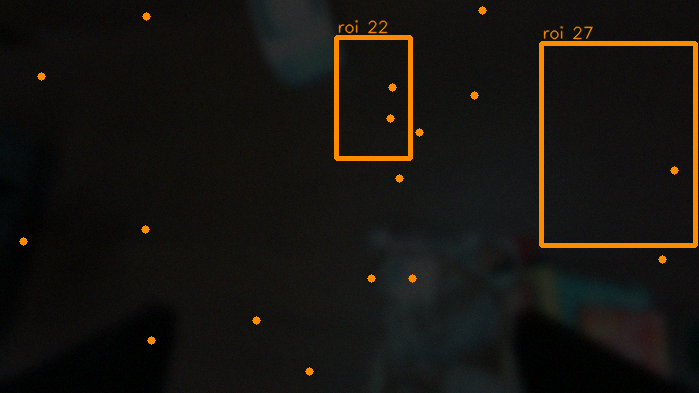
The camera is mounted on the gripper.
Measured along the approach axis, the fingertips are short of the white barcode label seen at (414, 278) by 20.3 cm.
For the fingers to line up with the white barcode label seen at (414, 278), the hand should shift 6.4 cm right.
